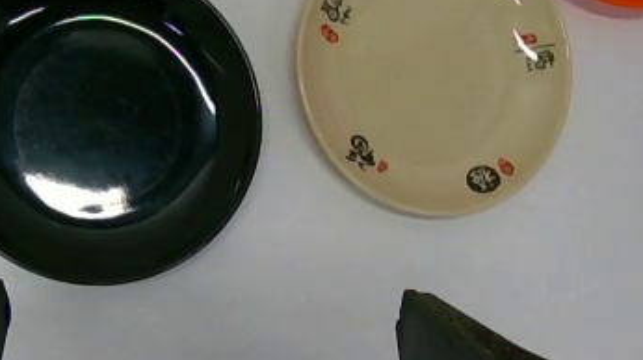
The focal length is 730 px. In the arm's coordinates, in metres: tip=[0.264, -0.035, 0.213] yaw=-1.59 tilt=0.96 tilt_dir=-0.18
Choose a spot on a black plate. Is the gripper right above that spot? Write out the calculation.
Black plate: pixel (91, 110)
Where the gripper would land: (123, 279)
Gap right in the image ≈ -0.015 m
Gap up in the image ≈ 0.078 m
Image right, in the arm's axes = (cos(yaw), sin(yaw)) = (cos(-1.59), sin(-1.59)) = (-0.019, -1.000)
Image up, in the arm's axes = (-sin(yaw), cos(yaw)) = (1.000, -0.019)
Move = gap right * image right + gap up * image up = -0.015 * (-0.019, -1.000) + 0.078 * (1.000, -0.019) = (0.078, 0.014) m
Goal = tip + move = (0.264, -0.035) + (0.078, 0.014) = (0.342, -0.021) m
Length of the move = sqrt(0.078^2 + 0.014^2) = 0.079 m
Lined up (within 0.02 m)? 0.079 >= 0.02, so no
